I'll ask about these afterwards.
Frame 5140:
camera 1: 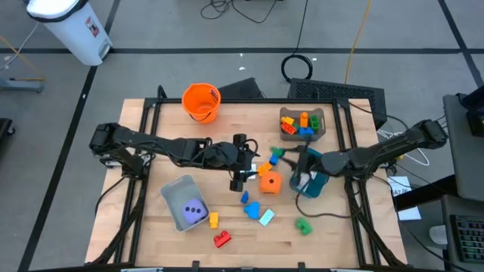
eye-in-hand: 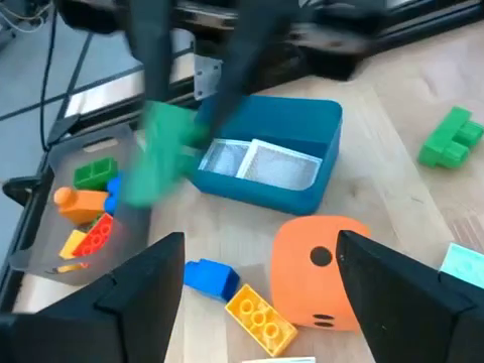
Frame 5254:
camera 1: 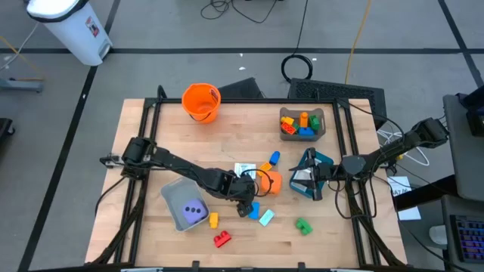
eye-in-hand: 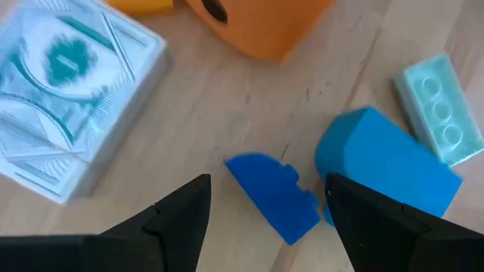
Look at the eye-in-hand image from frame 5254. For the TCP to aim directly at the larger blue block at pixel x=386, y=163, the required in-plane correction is 59 mm right and 4 mm up.
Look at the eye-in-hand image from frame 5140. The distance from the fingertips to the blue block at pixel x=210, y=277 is 239 mm.
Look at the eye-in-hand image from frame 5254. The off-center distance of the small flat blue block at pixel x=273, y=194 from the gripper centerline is 3 mm right.
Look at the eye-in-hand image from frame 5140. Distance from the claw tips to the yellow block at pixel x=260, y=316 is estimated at 228 mm.
